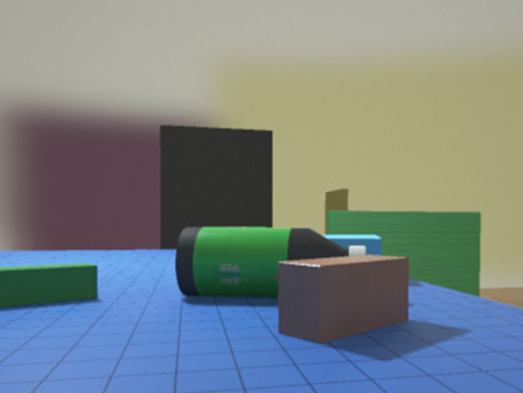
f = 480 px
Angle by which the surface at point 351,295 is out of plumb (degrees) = 0
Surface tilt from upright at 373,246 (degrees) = 0
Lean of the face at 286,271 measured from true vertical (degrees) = 0
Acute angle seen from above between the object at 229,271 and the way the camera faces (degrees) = 79
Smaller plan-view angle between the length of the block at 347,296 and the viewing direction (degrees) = 50
